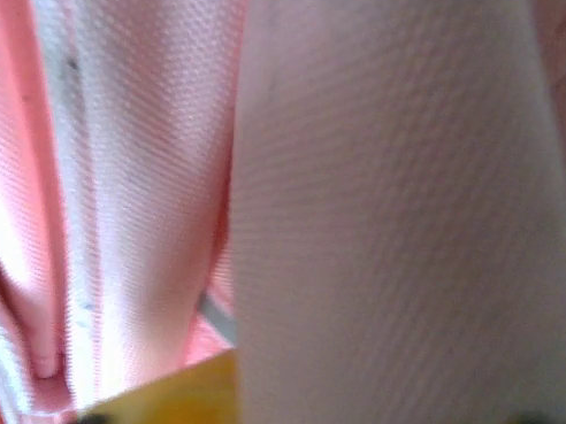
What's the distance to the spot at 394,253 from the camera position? ~6.1 centimeters
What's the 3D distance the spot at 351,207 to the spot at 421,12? ~2.9 centimeters
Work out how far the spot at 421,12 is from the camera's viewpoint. ~6.1 centimeters
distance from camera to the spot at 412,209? ~6.1 centimeters
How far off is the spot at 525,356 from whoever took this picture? ~6.1 centimeters
